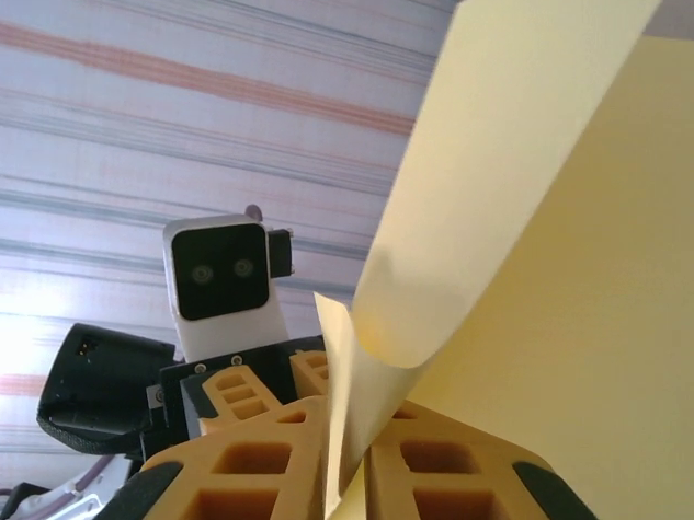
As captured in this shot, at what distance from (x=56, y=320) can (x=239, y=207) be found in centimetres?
33.3

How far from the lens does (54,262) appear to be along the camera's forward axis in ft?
2.11

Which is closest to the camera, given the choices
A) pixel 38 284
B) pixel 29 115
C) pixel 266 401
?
pixel 266 401

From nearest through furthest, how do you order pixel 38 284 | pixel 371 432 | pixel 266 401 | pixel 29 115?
pixel 371 432
pixel 266 401
pixel 29 115
pixel 38 284

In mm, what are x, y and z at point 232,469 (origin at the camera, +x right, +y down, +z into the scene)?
(-19, 35, 72)

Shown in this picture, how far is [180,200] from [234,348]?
1.714ft

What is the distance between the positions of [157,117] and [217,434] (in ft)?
2.15

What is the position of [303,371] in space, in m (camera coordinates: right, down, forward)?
(-0.017, 0.043, 0.165)

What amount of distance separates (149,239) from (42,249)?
0.15 meters

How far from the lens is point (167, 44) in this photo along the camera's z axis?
60.7 cm

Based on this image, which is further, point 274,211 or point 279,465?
point 274,211

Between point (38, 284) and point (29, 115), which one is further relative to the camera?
point (38, 284)

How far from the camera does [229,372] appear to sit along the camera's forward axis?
164 millimetres

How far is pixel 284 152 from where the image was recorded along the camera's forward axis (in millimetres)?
675

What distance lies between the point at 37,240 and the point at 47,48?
269 mm

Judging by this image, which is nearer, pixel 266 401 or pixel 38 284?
pixel 266 401

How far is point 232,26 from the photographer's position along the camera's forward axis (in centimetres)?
61.8

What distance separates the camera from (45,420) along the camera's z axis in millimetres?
230

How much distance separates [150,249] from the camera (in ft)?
2.18

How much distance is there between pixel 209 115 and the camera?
2.103ft

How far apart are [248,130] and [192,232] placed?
1.701 feet

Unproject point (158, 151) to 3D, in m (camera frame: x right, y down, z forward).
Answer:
(-0.281, -0.162, 0.638)

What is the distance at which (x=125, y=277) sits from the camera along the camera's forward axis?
0.67 m
